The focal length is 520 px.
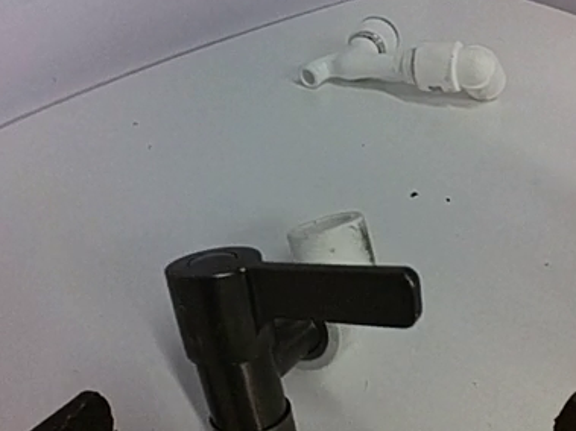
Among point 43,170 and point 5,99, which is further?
point 5,99

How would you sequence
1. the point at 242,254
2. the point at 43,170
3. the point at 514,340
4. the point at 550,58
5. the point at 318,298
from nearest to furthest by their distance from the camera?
the point at 318,298 < the point at 242,254 < the point at 514,340 < the point at 43,170 < the point at 550,58

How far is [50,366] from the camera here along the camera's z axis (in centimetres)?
22.4

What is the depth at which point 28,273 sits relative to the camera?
275 millimetres

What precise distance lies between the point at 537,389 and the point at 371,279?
0.116 m

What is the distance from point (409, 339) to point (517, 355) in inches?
1.86

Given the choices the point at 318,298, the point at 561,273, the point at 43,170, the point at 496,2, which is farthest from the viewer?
the point at 496,2

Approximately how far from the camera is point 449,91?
372 mm

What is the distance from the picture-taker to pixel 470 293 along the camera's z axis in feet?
0.749

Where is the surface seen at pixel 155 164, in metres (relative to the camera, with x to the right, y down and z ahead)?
(-0.090, -0.033, 0.341)

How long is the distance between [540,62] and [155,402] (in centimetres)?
39.6

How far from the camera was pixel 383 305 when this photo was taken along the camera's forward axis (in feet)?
0.400

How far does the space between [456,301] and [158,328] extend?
0.455 ft

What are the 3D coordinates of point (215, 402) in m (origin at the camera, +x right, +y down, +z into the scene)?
(-0.024, 0.059, 0.156)

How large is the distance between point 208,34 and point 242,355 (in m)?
0.465

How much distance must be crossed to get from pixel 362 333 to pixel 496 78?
21.8 centimetres

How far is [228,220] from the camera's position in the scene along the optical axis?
0.289 meters

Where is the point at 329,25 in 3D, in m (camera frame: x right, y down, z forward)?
(0.040, -0.195, 0.503)

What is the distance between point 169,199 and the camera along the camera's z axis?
311 mm

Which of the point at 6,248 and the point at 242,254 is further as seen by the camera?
the point at 6,248

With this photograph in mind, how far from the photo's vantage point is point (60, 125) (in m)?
0.405

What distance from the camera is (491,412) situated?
0.182 metres
